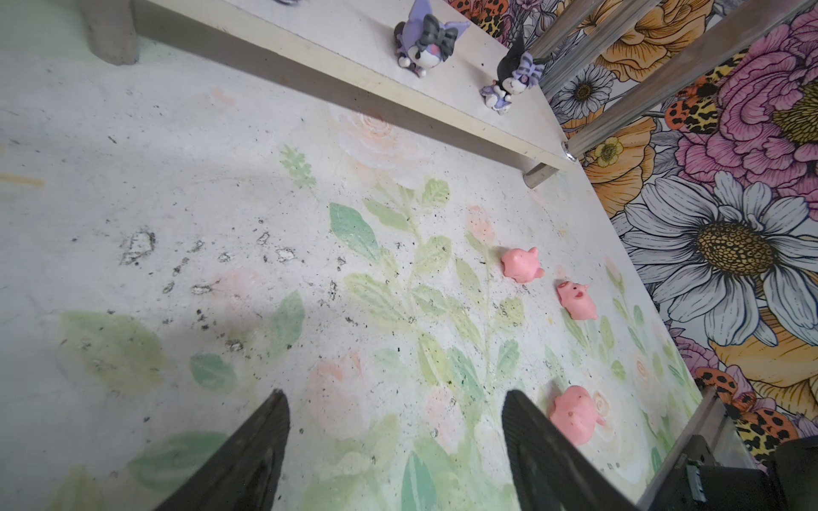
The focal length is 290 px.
- move to the lavender toy at x=424, y=39 in tool frame: 21 mm to the right / 118 mm up / 178 mm forward.
- claw tip to the tiny pink plastic pig at x=521, y=263 distance: 240 mm.
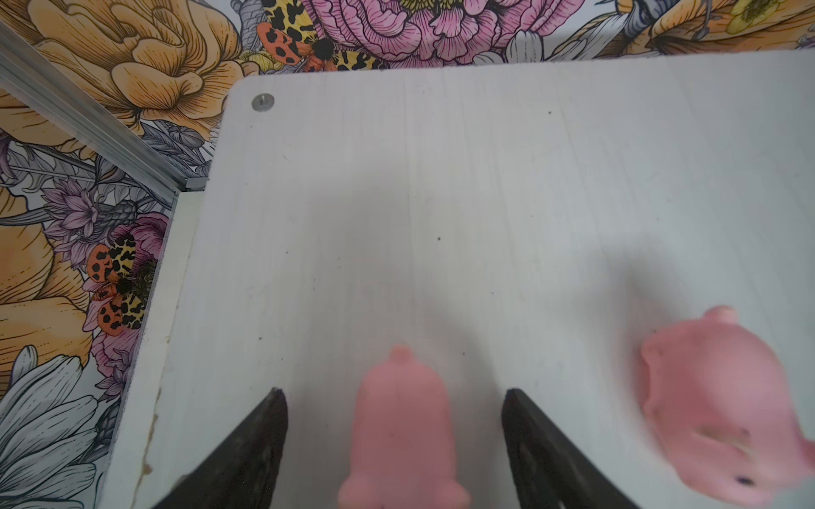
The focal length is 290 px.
- claw tip to the tiny pink plastic pig at x=720, y=412 distance: 89 mm.
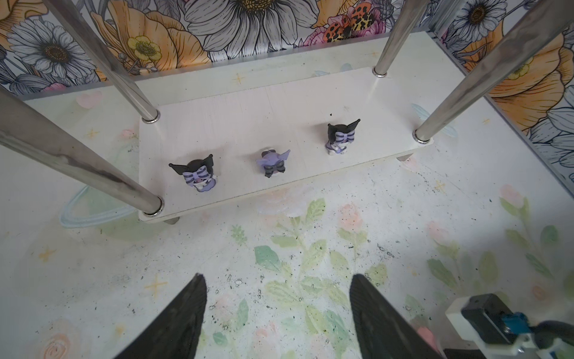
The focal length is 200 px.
- claw tip to the yellow cross at x=154, y=284 distance: 310 mm.
